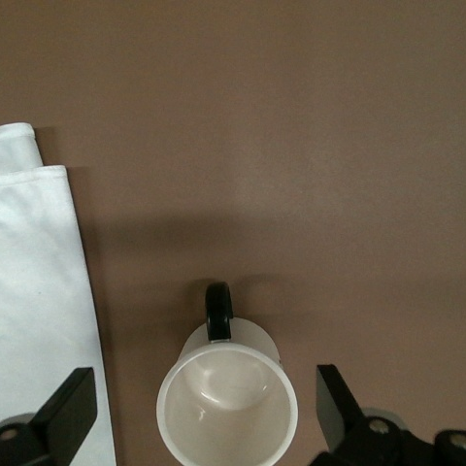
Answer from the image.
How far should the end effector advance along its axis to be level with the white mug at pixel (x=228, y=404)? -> Looking down the gripper's axis, the fingertips are behind the white mug at pixel (x=228, y=404) by 157 mm.
